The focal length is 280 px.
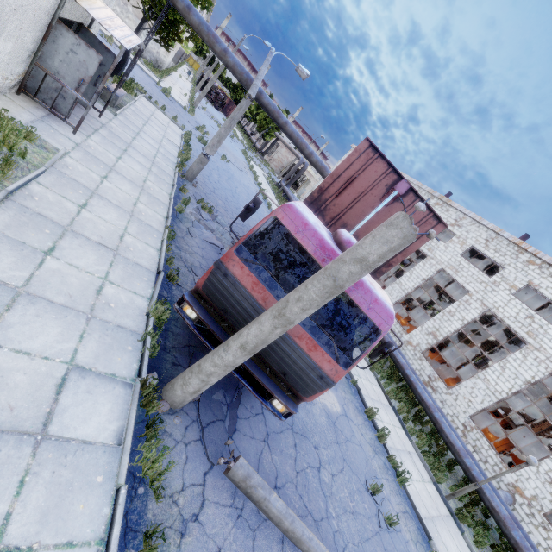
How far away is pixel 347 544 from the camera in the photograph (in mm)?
5562

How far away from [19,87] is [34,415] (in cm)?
905

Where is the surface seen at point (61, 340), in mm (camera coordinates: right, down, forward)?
(-3246, 973, 4180)

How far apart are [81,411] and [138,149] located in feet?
35.7

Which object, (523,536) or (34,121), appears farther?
(523,536)

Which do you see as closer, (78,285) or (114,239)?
(78,285)

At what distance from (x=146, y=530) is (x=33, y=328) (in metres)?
3.10

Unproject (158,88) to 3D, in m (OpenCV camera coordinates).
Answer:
(-10.12, -16.13, 23.73)

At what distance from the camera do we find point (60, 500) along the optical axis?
3047mm

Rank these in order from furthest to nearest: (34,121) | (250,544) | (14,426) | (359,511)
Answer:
(34,121)
(359,511)
(250,544)
(14,426)

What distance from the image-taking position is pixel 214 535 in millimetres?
3928

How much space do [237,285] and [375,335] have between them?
1622 centimetres

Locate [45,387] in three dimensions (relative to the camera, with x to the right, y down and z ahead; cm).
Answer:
(-300, 145, 359)

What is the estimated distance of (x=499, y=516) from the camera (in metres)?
10.5

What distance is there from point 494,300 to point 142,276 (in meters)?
20.7

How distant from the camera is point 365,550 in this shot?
229 inches

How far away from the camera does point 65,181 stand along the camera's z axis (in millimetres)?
6715

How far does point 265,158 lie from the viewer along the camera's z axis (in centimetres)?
5650

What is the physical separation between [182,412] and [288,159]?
57.0 metres

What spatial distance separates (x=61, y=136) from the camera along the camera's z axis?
7.89m

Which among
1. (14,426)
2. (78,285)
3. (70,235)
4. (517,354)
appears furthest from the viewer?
(517,354)

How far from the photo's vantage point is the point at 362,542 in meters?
5.92
